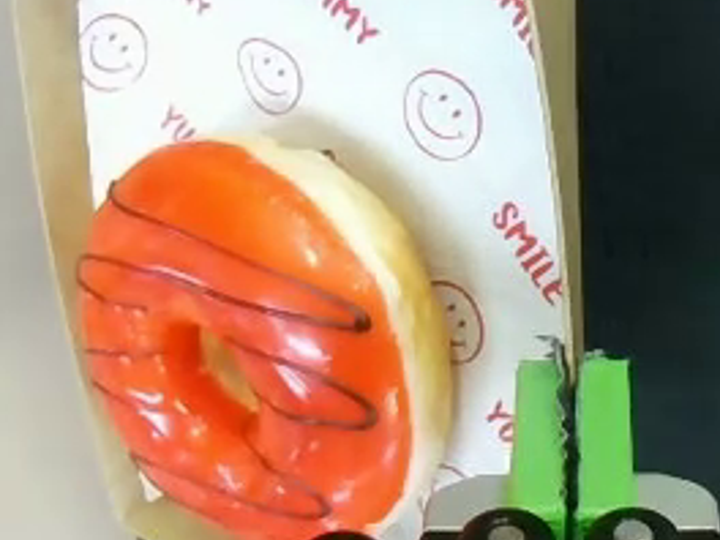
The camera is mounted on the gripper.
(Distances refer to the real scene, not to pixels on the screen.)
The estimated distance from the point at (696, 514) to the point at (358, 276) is 7.5 cm.
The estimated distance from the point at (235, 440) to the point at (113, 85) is 7.9 cm.
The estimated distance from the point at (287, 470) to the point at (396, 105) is 7.3 cm.
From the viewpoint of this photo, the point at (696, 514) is 11.2 cm away.
